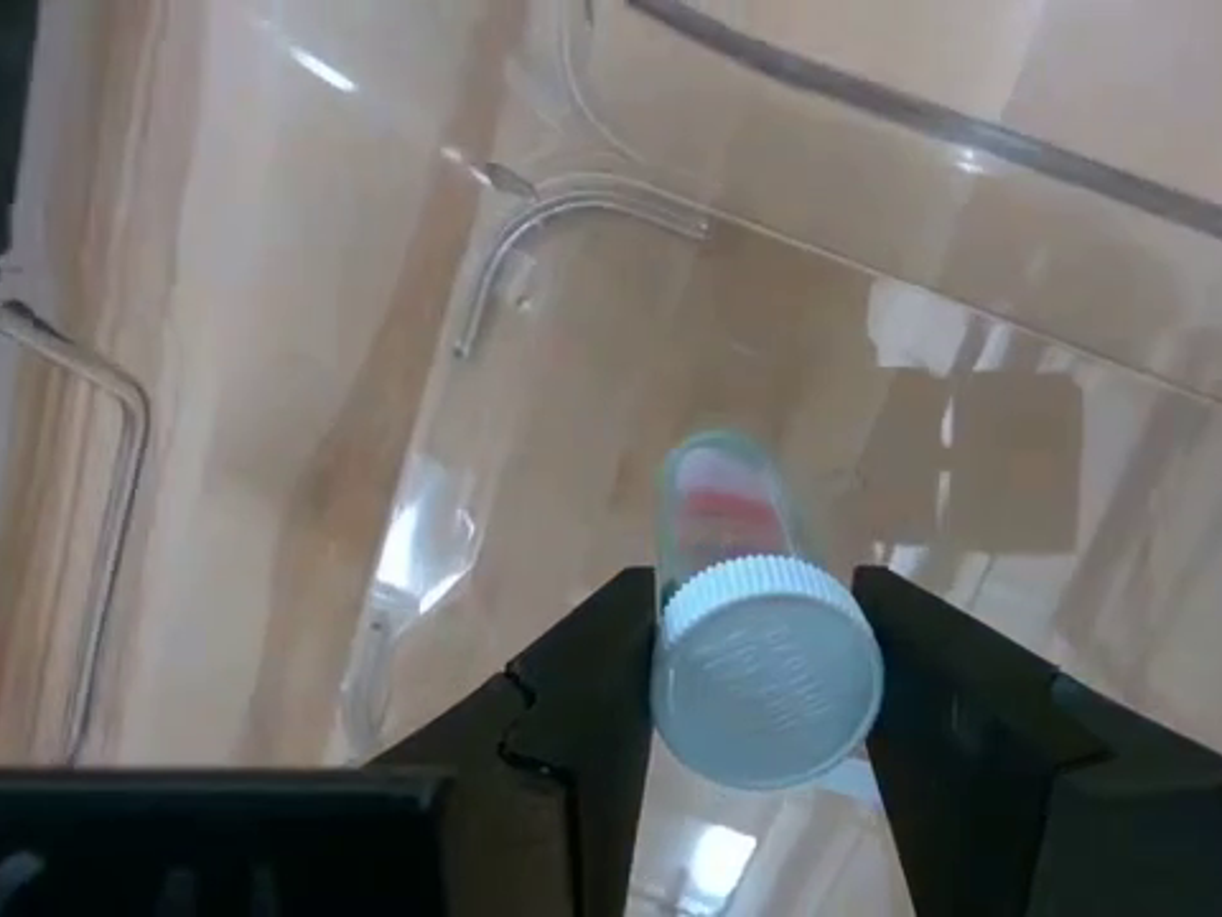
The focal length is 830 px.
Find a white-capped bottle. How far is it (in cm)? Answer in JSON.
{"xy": [752, 653], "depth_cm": 8.7}
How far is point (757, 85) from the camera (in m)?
0.15
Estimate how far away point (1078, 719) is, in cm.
6.6
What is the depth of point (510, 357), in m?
0.17
